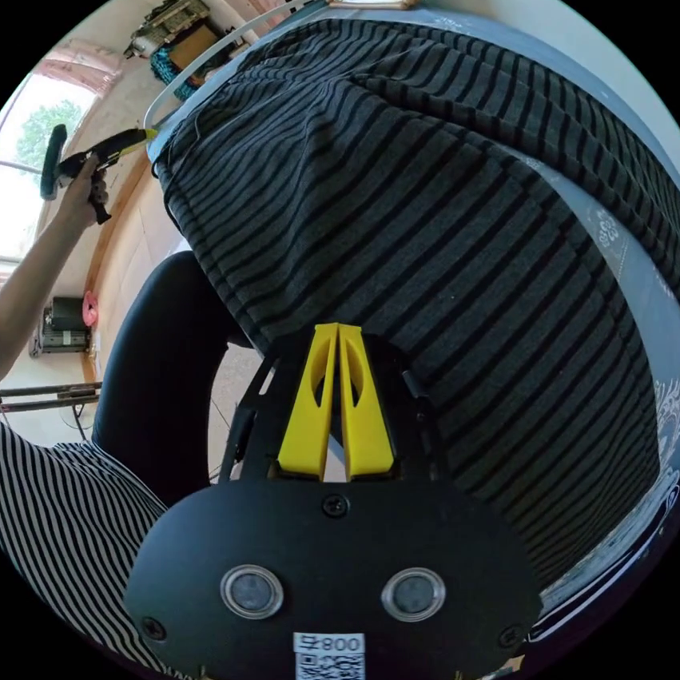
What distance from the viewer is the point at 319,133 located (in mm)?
173

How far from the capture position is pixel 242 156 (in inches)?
8.70

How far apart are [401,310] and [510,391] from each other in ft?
0.381

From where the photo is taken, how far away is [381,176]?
6.65 inches

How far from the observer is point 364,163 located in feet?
0.551

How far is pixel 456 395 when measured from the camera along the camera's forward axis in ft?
0.538

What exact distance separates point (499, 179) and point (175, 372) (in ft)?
1.375

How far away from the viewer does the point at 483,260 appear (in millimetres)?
157

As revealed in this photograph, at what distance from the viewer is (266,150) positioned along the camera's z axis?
0.206 metres

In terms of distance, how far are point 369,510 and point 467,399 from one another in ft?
0.498

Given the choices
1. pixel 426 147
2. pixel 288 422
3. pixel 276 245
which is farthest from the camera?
pixel 276 245

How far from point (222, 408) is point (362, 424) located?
1.110 metres

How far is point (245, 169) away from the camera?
0.222 meters

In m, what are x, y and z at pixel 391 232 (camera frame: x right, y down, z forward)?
(0.044, -0.091, 0.175)

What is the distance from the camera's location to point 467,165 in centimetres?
14.2

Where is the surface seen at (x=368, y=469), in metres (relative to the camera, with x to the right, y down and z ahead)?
(0.009, 0.038, 0.060)

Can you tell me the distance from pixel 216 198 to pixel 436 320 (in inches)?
12.01

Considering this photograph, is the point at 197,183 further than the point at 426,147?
Yes

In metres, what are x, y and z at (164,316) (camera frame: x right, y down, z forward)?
(-0.227, -0.028, 0.236)

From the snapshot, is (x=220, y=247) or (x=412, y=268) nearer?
(x=412, y=268)

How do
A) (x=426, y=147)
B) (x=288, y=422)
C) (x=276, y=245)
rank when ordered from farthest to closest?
(x=276, y=245), (x=426, y=147), (x=288, y=422)

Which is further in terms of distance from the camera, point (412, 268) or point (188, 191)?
point (188, 191)

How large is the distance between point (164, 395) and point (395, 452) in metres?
0.304
